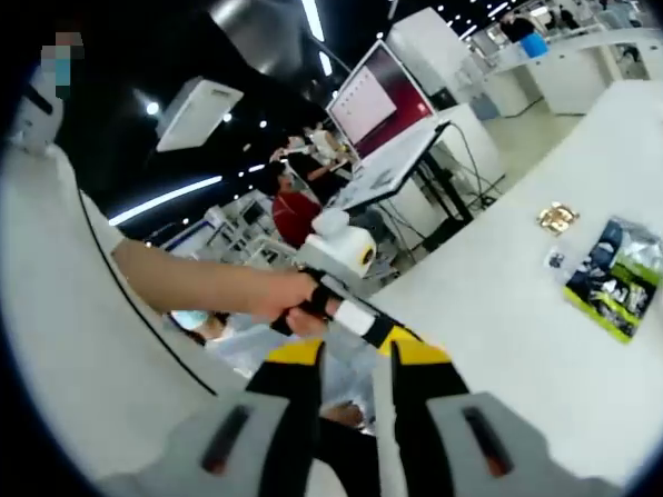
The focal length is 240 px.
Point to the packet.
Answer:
(613, 276)

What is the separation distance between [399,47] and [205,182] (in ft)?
16.398

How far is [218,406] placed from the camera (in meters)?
0.053

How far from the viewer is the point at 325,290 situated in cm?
23.9

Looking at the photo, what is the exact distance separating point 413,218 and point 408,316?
167.1 centimetres

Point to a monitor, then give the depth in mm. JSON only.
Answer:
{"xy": [373, 88], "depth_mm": 496}

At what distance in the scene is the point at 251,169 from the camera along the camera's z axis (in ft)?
16.893

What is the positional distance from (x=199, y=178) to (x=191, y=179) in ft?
0.710

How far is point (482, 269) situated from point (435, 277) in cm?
9.3

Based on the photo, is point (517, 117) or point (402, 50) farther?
point (402, 50)

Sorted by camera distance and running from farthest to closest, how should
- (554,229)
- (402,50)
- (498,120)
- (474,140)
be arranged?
(402,50) > (498,120) > (474,140) > (554,229)

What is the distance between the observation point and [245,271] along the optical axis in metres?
0.273

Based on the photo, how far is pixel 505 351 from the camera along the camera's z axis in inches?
7.36

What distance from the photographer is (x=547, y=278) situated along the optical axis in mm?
195

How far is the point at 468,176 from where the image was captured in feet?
5.610

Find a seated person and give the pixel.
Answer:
[290,210]

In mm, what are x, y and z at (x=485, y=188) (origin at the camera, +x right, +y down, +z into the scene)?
(1423, -553, 1770)

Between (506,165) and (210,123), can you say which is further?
(210,123)

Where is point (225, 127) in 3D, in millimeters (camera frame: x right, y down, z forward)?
(-1973, -2134, 3474)

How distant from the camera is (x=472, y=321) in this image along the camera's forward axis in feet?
0.841
